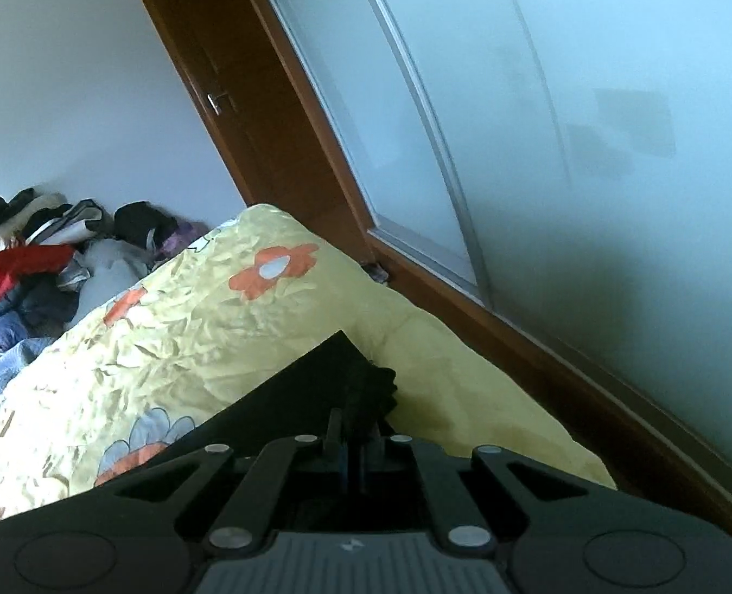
Is the point at column 150, row 330 nearer the camera than the point at column 138, row 174 is? (yes/no)
Answer: yes
closest to cam between the point at column 537, row 270 and the point at column 157, row 37? Reply in plain English.
Answer: The point at column 537, row 270 is nearer the lens.
The point at column 513, row 101 — depth in centimeters? Reply in plain English.
Answer: About 43.4 centimetres.
